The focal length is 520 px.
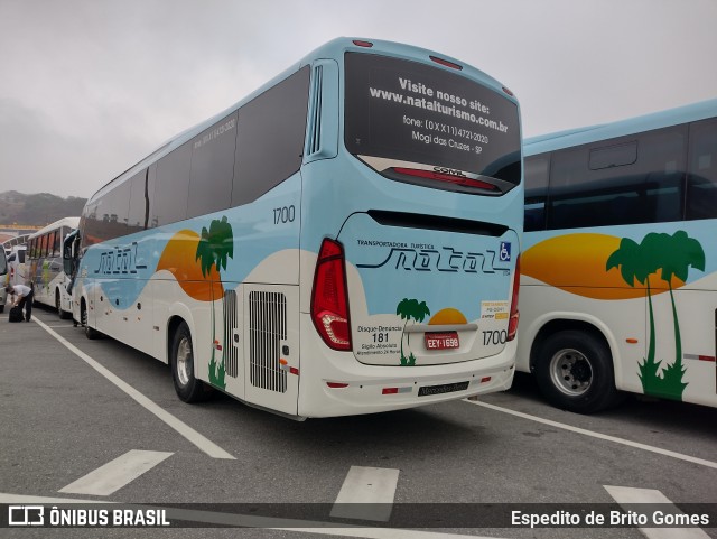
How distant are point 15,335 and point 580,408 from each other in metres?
12.4

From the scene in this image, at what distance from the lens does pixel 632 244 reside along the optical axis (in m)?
5.60

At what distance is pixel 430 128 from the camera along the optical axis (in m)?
4.49

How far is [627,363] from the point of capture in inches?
223

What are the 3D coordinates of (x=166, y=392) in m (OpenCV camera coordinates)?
(-2.51, 1.61, 6.82)

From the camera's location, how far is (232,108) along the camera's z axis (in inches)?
221

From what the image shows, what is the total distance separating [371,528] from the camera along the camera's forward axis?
323 cm

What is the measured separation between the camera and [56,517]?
3.31 metres

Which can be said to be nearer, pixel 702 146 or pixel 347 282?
pixel 347 282

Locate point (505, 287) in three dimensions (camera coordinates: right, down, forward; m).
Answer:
(1.41, 0.17, 5.02)

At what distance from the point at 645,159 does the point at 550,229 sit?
51.3 inches

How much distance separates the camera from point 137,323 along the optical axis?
798cm

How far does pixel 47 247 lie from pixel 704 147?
1968 cm

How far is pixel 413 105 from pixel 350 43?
73 cm

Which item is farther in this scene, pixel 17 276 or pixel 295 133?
pixel 17 276

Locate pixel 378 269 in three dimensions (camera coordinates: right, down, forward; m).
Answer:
(0.15, 0.00, 4.08)

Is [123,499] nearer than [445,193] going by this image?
Yes

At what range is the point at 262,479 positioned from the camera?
398cm

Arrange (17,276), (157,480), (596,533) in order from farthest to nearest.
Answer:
(17,276) → (157,480) → (596,533)

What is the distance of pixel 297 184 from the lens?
412 centimetres

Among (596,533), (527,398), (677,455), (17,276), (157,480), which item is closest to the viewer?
(596,533)

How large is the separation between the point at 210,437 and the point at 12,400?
293 cm

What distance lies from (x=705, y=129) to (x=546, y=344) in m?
2.88
